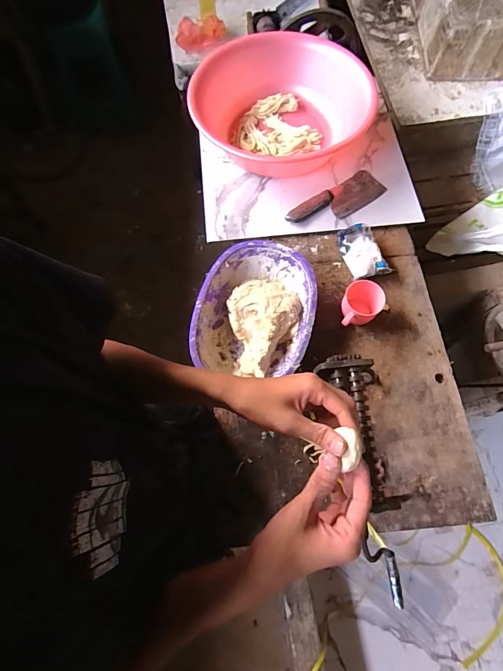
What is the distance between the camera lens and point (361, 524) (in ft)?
1.06

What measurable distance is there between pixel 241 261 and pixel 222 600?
1.873 ft

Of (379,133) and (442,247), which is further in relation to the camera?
(442,247)

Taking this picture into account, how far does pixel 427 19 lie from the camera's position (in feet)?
4.32

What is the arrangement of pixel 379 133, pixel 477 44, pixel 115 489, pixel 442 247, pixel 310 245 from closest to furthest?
pixel 115 489, pixel 310 245, pixel 379 133, pixel 442 247, pixel 477 44

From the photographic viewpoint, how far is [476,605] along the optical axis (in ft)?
4.20

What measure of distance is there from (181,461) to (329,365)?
24.1 cm

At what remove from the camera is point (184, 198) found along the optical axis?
5.881 ft

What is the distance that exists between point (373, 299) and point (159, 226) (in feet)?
4.49

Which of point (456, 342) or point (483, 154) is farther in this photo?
point (483, 154)

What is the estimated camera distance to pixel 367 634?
4.112ft

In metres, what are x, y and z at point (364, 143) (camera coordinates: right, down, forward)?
(0.281, -0.476, 0.887)

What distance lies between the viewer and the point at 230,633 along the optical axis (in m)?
1.32

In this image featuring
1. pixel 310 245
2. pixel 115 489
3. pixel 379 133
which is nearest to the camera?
pixel 115 489

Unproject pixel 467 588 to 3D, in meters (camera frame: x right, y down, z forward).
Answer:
(0.785, 0.918, 1.296)

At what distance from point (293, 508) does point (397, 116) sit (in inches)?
53.66

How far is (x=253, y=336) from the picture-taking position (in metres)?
0.70

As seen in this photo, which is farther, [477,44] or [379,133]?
[477,44]

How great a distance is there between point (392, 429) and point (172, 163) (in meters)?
1.67

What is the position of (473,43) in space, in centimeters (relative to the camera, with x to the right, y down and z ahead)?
(74.4, -97.9, 119.6)

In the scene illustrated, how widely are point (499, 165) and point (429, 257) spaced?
46.5 centimetres

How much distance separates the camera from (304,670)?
107.1 centimetres

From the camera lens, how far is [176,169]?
1791mm
